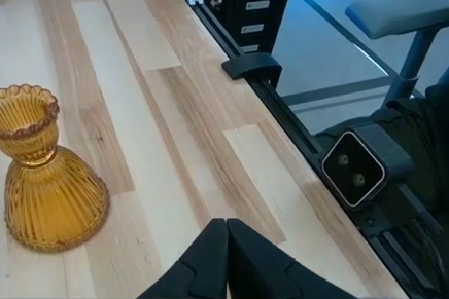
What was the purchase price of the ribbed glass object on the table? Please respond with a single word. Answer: Indeterminable
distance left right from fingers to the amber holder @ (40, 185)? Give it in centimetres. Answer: left by 10.6 centimetres
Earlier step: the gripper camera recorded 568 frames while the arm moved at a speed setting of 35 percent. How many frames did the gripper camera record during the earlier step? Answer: The gripper camera recorded 568 frames during the earlier step.
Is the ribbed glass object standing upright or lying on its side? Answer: Standing upright
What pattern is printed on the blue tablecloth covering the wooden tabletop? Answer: No tablecloth; the wood is bare.
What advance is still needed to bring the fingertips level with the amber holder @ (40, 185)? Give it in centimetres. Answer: about 9.3 centimetres
